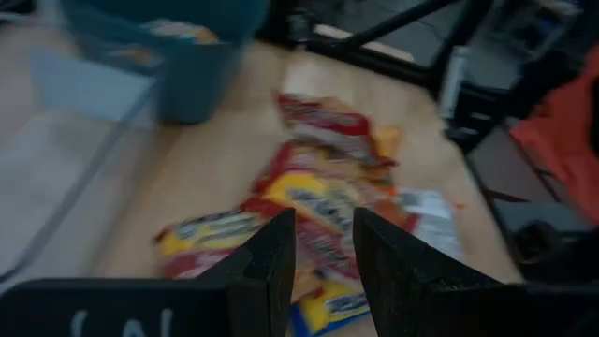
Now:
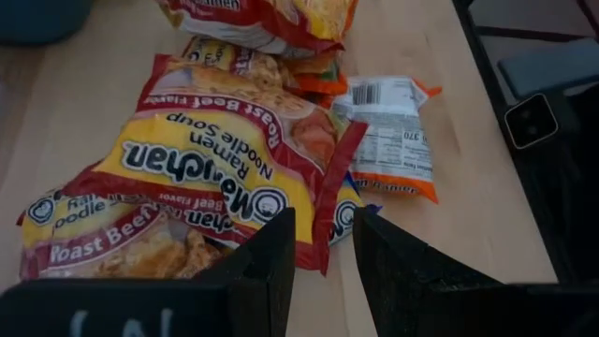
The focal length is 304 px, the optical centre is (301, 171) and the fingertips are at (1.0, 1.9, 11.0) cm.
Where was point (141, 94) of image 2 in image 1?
[269, 165]
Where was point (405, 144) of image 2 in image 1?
[443, 238]
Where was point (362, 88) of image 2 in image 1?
[409, 195]
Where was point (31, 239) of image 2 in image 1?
[173, 248]
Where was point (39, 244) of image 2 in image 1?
[182, 252]
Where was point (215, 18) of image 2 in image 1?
[330, 128]
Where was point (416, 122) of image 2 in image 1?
[449, 224]
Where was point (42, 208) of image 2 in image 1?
[186, 227]
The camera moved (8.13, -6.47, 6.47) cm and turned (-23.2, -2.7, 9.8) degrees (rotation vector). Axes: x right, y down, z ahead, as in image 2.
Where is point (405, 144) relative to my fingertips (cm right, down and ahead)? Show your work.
Match in image 1: (443, 238)
Lens distortion: small
Corrected for the turn = (443, 238) rotated by (23.2, 2.7, -9.8) degrees = (461, 86)
Parallax in y = 86 - 144 = -58 px
Pixels from centre = 86 - 171 = -85 px
Depth = (focal length · move down - pixels from centre · move ahead) / parallax = (304 · (-6.47) - (-85) · 6.47) / (-58) = (-1966.88 - (-549.95)) / (-58) = -1416.93 / (-58) = 24.4 cm
Right of the camera = (x - centre x) · depth / focal length = (405 - 301) · 24.4 / 304 = 8.3 cm
Down from the camera = (y - centre y) · depth / focal length = (144 - 171) · 24.4 / 304 = -2.2 cm
Offset = (right, down, depth) - fingertips = (8.3, -2.2, 24.4) - (1.0, 1.9, 11.0) = (7.3, -4.1, 13.4) cm
Between the fingers? no
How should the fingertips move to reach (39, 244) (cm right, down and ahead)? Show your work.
Match in image 1: (182, 252)
Lens distortion: small
Corrected for the turn = (182, 252) rotated by (23.2, 2.7, -9.8) degrees = (207, 144)
Parallax in x = 207 - 39 = 168 px
Pixels from centre = 207 - 301 = -94 px
Depth = (focal length · move right - pixels from centre · move ahead) / parallax = (304 · 8.13 - (-94) · 6.47) / 168 = (2471.52 - (-608.18)) / 168 = 3079.7 / 168 = 18.3 cm
Right of the camera ≈ -16.0 cm
Down from the camera ≈ 4.5 cm
Offset = (right, down, depth) - fingertips = (-16.0, 4.5, 18.3) - (1.0, 1.9, 11.0) = (-17.0, 2.6, 7.3) cm
Between the fingers? no
